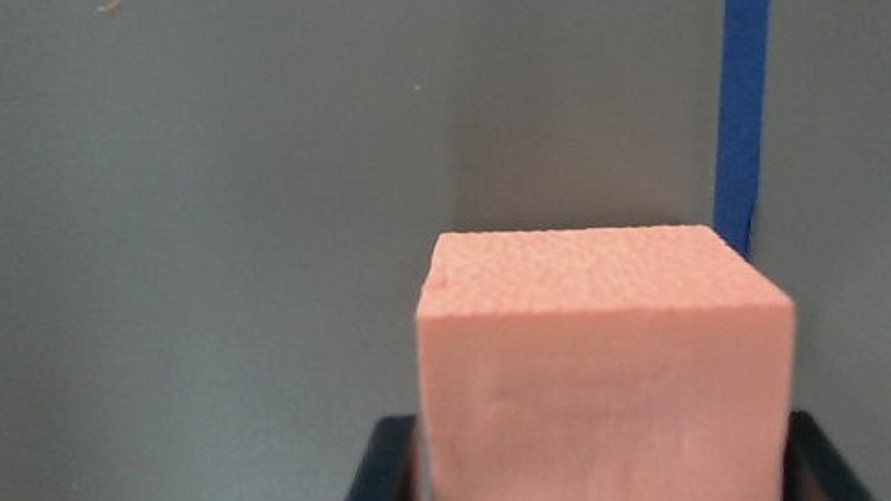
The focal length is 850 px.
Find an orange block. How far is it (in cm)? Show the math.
Location: (607, 367)
Edge pixels: (421, 405), (788, 405)
Apparent size = 788 - 421 = 367 px
Real size: about 6.2 cm
Distance = focal length * real size / apparent size = 850 * 6.2 / 367 = 14.4 cm
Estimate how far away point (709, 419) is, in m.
0.138
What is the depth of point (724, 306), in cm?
13.7
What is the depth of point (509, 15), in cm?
18.8
